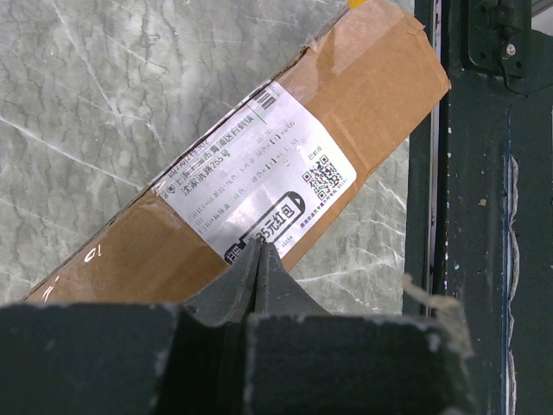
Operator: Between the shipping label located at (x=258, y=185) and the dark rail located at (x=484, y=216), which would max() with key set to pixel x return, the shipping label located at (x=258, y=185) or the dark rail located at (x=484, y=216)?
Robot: The dark rail.
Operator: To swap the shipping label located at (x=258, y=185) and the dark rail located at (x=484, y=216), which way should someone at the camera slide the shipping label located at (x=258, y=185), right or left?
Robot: Right.
